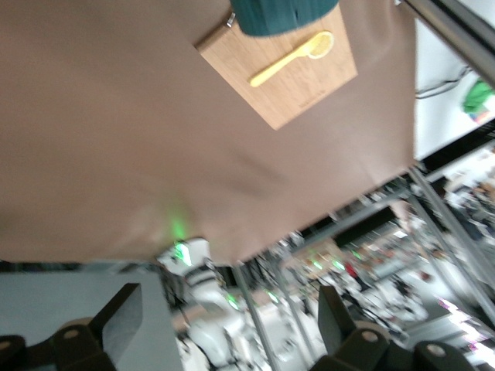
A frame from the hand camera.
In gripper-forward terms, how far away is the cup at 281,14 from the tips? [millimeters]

About 60 mm.

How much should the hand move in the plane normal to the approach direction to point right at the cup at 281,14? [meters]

It's 0.033 m right and 0.180 m up in the gripper's frame.

